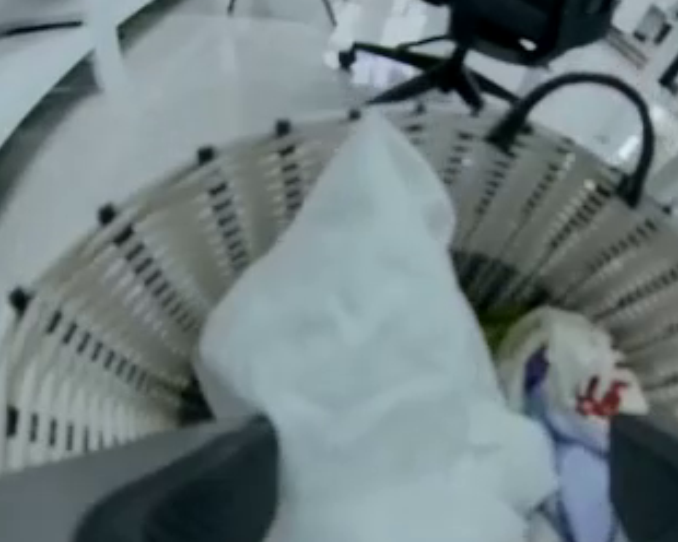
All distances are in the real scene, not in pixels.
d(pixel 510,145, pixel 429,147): 0.057 m
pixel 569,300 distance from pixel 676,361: 0.111 m
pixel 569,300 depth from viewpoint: 0.252 m
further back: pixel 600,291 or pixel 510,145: pixel 600,291
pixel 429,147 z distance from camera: 0.202 m
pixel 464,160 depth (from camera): 0.210 m
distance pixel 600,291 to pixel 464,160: 0.169 m
